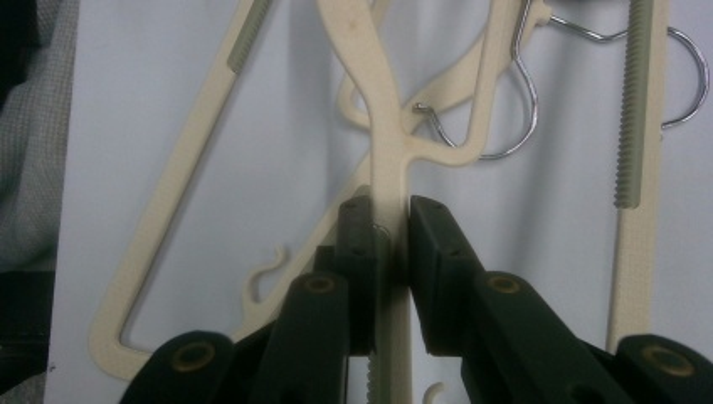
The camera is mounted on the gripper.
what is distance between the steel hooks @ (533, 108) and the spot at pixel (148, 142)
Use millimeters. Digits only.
170

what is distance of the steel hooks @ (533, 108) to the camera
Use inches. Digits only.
6.4

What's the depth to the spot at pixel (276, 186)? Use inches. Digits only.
6.2

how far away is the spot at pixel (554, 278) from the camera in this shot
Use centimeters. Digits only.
15.7

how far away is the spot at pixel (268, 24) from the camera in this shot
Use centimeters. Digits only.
16.3

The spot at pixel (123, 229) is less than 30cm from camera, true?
yep

